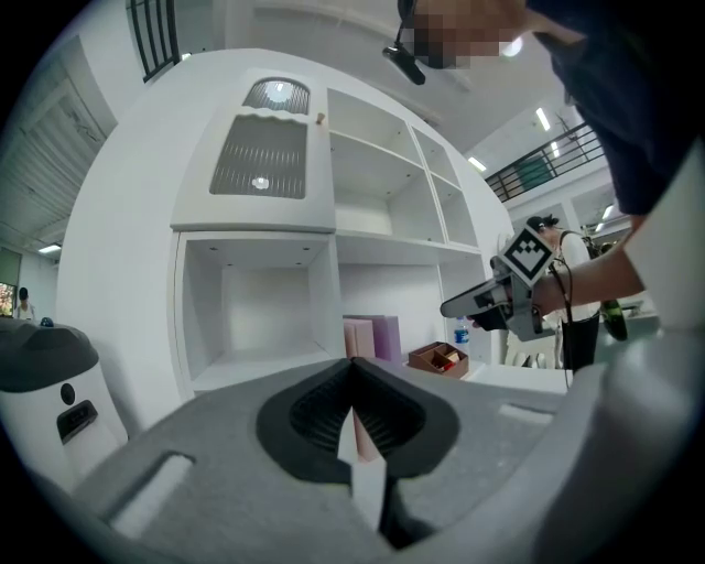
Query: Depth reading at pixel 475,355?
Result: 65.6 centimeters
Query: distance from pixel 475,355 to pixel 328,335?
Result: 75.7 centimeters
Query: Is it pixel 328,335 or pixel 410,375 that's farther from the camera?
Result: pixel 328,335
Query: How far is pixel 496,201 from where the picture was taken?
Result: 166.5 centimeters
